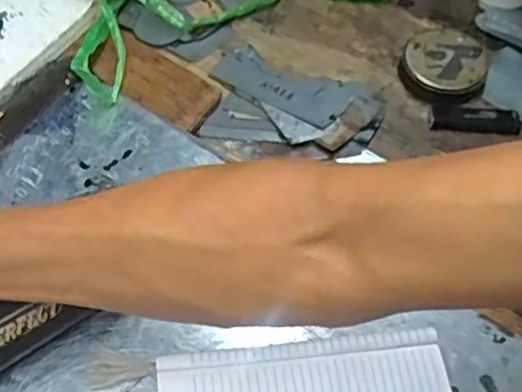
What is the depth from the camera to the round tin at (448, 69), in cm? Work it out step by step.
Opposite edges: (398, 64), (489, 64)
Actual size across the view ≈ 8.4 cm
Size in the image = 489 - 398 = 91 px
Focal length ≈ 640 px
Depth = focal length × actual size / size in the image = 640 × 8.4 / 91 = 59.1 cm
